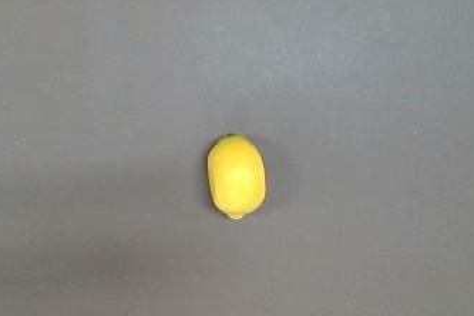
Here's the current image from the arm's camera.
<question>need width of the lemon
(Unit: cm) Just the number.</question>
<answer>5.6</answer>
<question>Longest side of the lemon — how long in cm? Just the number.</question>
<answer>8.8</answer>
